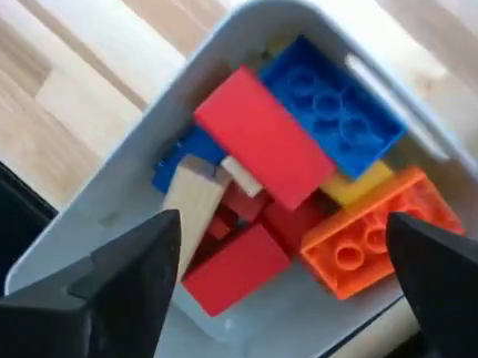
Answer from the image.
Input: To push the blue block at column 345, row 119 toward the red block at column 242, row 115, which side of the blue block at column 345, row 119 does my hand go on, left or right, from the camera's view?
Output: right
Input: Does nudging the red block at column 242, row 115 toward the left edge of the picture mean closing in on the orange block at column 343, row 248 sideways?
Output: no
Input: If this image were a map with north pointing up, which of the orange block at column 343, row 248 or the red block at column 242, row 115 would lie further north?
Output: the red block
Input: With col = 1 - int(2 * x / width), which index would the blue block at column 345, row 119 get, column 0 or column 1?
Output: column 0
